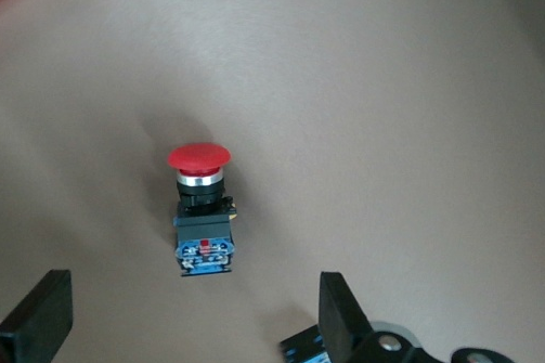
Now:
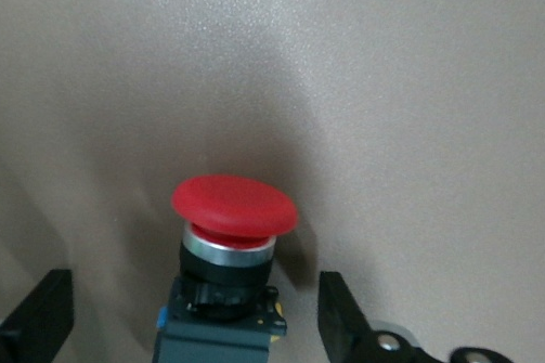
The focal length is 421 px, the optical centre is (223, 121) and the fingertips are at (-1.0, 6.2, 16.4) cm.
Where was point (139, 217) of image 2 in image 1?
[150, 175]
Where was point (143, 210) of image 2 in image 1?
[152, 171]
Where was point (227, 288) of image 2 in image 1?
[203, 196]
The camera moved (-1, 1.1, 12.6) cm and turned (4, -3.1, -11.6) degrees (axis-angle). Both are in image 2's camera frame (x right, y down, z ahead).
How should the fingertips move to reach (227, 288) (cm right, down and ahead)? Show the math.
Same point in image 1: (203, 196)
Lens distortion: small
Corrected for the turn = (203, 196) rotated by (-4, 3.1, 11.6) degrees = (208, 223)
Parallax in y = 223 - 288 = -65 px
Pixels from centre = 223 - 121 = 102 px
Depth = (focal length × move down - pixels from centre × move ahead) / parallax = (421 × 1.1 - 102 × 12.6) / (-65) = (463.1 - 1285.2) / (-65) = -822.1 / (-65) = 12.6 cm
Right of the camera = (x - centre x) × depth / focal length = (227 - 223) × 12.6 / 421 = 0.1 cm
Down from the camera = (y - centre y) × depth / focal length = (288 - 121) × 12.6 / 421 = 5.0 cm
From the fingertips = (right, down, depth) - fingertips = (0.1, 5.0, 12.6) - (-1.0, 6.2, 16.4) = (1.1, -1.2, -3.8) cm
Would the fingertips close on that exact spot? maybe
